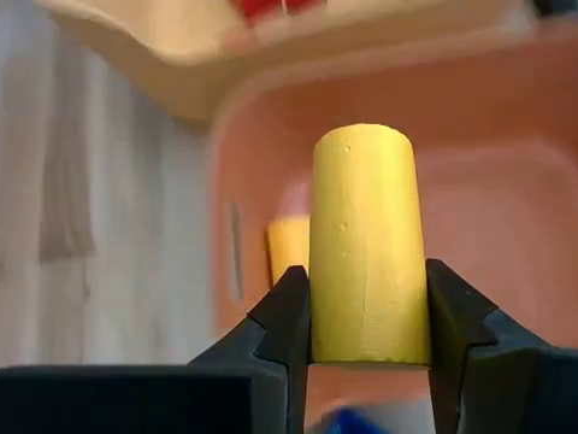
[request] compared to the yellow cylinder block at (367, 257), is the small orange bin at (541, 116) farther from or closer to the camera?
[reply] farther
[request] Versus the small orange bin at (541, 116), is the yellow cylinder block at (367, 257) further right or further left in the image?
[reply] left
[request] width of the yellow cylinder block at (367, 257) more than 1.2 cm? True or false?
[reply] True
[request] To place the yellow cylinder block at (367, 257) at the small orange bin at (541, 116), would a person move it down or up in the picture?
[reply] up
